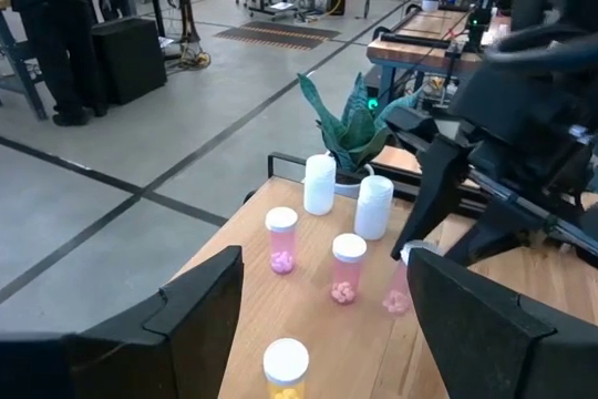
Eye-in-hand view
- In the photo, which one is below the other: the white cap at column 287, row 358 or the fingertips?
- In the photo, the white cap at column 287, row 358 is below the fingertips.
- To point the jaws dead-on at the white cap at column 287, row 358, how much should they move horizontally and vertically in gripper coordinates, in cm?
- In the gripper's own frame, pointing the fingers straight at the white cap at column 287, row 358 calls for a shift of 1.8 cm to the left and 9.9 cm down.
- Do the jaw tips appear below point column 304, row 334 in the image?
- No.
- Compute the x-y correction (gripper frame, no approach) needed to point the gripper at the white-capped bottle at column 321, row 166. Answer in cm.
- Shift 1.1 cm to the right and 3.7 cm down.
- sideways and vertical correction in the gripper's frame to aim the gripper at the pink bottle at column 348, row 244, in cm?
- To line the gripper up with the pink bottle at column 348, row 244 in its own frame, it should move 2.7 cm to the right and 7.2 cm down.
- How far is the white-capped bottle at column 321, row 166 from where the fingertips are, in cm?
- The gap is 26.8 cm.
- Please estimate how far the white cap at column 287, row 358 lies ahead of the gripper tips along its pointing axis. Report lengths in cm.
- 6.6 cm in the pointing direction.
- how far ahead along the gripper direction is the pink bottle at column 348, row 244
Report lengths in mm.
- 159 mm in the pointing direction.
